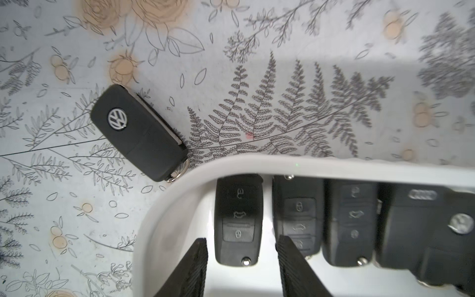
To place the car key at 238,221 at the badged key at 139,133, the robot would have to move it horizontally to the left in the image.
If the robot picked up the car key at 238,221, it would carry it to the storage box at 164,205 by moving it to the left in the frame.
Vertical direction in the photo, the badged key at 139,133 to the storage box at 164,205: down.
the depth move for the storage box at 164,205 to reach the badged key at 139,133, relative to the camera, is farther
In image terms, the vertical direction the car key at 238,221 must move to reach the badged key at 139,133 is up.
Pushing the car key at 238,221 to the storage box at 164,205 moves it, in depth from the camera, closer
